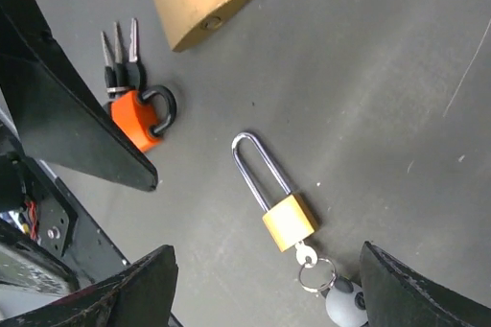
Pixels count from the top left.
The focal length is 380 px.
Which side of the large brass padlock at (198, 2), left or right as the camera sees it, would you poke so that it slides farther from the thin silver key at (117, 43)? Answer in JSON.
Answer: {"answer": "left"}
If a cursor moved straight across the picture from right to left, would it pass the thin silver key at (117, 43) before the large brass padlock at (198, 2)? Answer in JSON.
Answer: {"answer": "no"}
